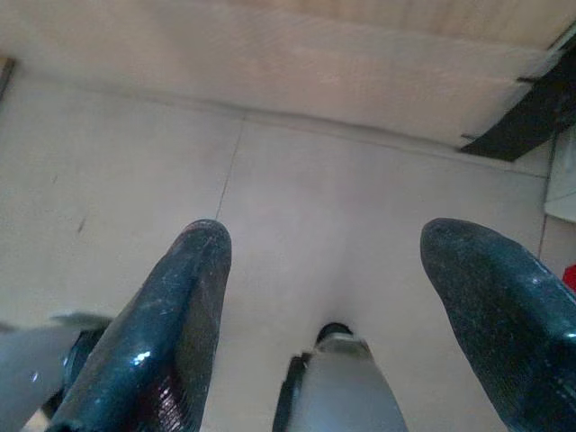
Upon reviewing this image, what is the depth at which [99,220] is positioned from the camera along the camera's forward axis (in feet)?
2.39

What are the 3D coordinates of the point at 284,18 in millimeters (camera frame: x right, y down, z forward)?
(-4, -238, 439)

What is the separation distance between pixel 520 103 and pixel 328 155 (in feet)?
1.07

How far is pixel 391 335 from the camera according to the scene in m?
0.63

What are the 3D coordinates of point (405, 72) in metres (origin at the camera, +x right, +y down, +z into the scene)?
(0.154, -0.183, 0.470)

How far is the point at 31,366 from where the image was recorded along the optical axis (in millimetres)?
278

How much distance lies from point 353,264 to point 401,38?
1.270 ft

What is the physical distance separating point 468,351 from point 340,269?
1.936ft

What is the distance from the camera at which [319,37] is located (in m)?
0.45

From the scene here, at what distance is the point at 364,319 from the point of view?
25.33 inches

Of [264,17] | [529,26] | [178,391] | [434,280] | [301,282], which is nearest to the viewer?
[178,391]

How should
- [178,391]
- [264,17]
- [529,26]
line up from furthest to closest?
[264,17], [529,26], [178,391]

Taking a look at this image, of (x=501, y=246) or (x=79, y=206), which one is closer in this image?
(x=501, y=246)

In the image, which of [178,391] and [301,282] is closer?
[178,391]

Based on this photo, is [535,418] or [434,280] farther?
[434,280]

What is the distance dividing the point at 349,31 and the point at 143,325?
0.45 metres

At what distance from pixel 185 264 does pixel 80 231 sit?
0.77 m

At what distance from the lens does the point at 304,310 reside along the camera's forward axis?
2.155 feet

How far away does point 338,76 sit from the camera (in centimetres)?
51.4

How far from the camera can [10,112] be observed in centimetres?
82.2

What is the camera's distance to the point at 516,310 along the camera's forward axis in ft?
0.21

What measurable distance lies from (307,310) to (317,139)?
1.070 feet

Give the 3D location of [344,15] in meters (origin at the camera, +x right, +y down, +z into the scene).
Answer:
(0.065, -0.227, 0.413)
